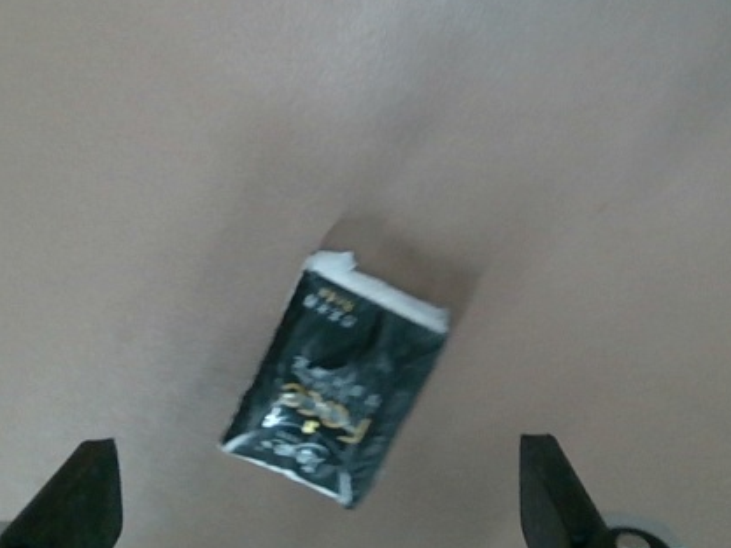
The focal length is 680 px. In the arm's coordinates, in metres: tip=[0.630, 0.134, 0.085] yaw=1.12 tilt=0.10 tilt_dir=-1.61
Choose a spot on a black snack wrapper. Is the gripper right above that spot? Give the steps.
Black snack wrapper: pixel (347, 365)
Going straight down, the gripper lands at: (346, 358)
Offset right in the picture ≈ 0.000 m
Offset up in the picture ≈ -0.003 m
Picture right, in the arm's axes = (cos(yaw), sin(yaw)) = (cos(1.12), sin(1.12)) = (0.436, 0.900)
Picture up, in the arm's axes = (-sin(yaw), cos(yaw)) = (-0.900, 0.436)
Move = offset right × picture right + offset up × picture up = 0.000 × (0.436, 0.900) + (-0.003) × (-0.900, 0.436) = (0.003, -0.001) m
Target = tip + move = (0.630, 0.134) + (0.003, -0.001) = (0.633, 0.133) m
Length of the move = √(0.003² + (-0.001)²) = 0.003 m
Lined up (within 0.02 m)? 0.003 < 0.02, so yes
